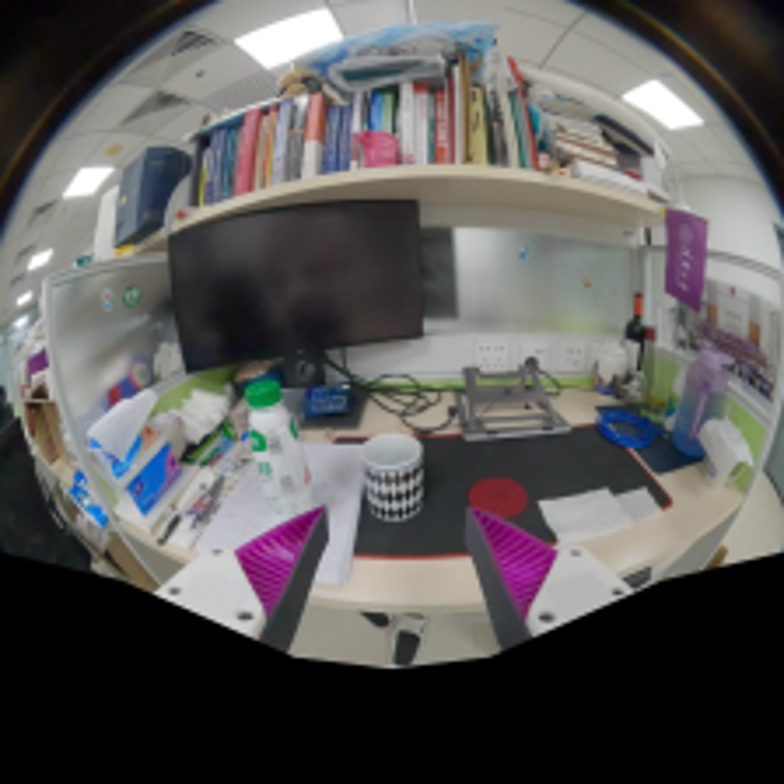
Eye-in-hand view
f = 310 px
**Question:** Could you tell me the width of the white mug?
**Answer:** 7.0cm

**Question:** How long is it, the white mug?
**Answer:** 11.6cm

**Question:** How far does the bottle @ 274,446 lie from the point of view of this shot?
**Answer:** 32.3cm

